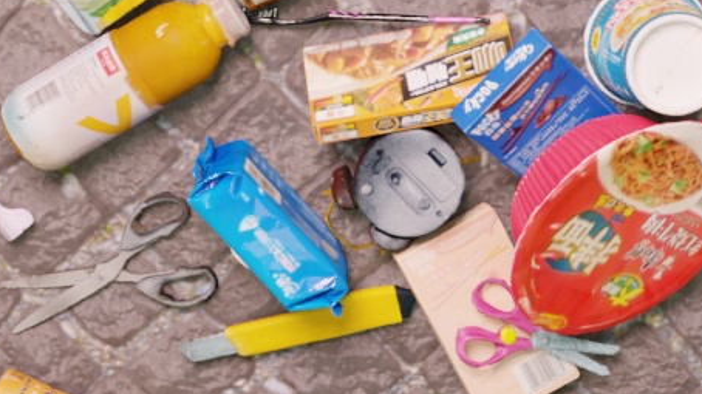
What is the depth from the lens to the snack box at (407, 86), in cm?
103.7
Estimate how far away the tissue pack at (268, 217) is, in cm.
105.1
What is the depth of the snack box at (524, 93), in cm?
102.3
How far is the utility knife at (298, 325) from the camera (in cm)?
110.7
